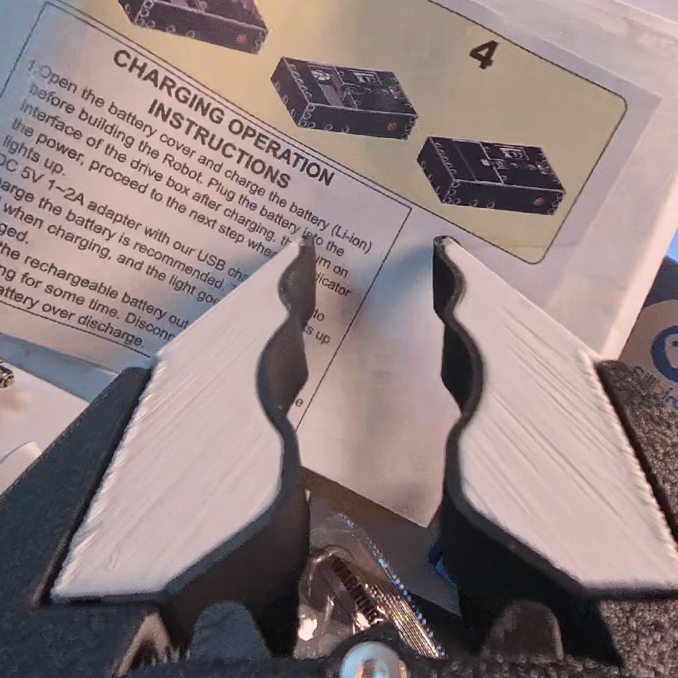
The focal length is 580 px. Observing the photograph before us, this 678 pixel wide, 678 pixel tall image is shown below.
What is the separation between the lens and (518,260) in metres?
0.141

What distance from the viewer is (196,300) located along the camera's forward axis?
0.155 metres

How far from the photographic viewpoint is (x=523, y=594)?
68mm

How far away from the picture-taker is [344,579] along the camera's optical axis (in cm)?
29.2

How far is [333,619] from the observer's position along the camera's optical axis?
281 millimetres

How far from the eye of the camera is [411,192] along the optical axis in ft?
0.469

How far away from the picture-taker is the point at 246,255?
5.96 inches

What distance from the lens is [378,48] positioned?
139 millimetres

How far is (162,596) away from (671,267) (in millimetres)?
194

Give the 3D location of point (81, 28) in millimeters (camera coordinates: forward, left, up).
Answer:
(140, 61, 75)

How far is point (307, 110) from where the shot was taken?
0.471 feet

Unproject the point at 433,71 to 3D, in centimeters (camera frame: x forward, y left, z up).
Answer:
(13.8, -2.4, 6.6)

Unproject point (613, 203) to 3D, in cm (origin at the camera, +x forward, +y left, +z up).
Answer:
(13.5, -6.7, 3.3)
